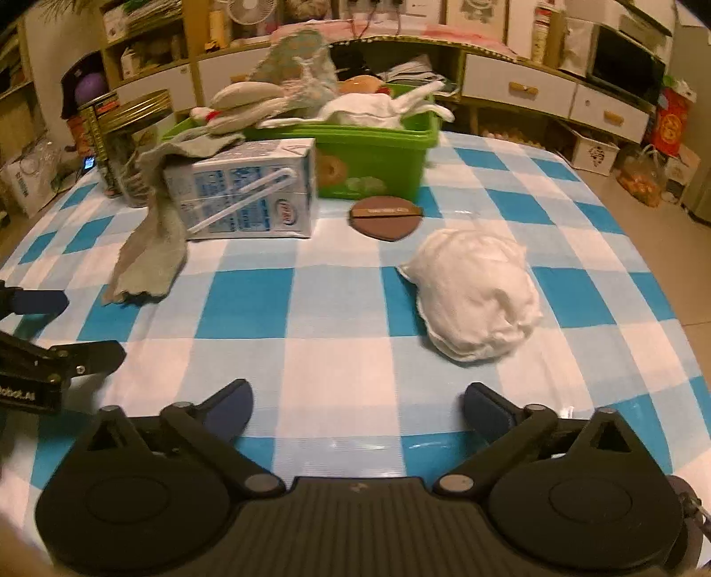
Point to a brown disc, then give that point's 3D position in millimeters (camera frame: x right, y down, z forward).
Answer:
(385, 218), at (20, -66, 235)

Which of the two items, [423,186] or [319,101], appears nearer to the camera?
[319,101]

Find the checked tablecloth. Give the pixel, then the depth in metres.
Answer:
(249,302), 0.189 metres

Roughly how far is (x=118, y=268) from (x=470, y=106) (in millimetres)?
1230

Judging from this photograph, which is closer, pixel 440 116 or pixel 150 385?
pixel 150 385

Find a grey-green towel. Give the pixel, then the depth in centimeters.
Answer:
(151, 249), 20.3 centimeters

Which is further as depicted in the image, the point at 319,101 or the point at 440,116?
the point at 440,116

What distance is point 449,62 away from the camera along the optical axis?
0.893m

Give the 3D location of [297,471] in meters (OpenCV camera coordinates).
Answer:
(-0.025, 0.068, 0.125)

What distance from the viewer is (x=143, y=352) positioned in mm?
164

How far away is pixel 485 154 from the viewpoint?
1.141ft

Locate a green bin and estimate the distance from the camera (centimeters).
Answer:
[378, 156], 22.7 centimeters

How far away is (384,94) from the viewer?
24.4cm

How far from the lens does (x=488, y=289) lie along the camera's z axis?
14.6cm

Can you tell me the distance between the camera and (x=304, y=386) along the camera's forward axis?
0.153 m

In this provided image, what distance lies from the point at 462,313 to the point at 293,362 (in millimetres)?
86

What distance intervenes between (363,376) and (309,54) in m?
0.233

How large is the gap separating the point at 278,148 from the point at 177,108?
1.131 m

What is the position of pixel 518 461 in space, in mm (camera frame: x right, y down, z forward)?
(38, 36, 65)

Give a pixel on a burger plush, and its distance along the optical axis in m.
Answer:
(362, 84), 0.290 m

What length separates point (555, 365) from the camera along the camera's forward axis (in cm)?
15.9

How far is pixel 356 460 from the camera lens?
0.129m

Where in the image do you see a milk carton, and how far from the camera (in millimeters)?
(249,200), 207 millimeters
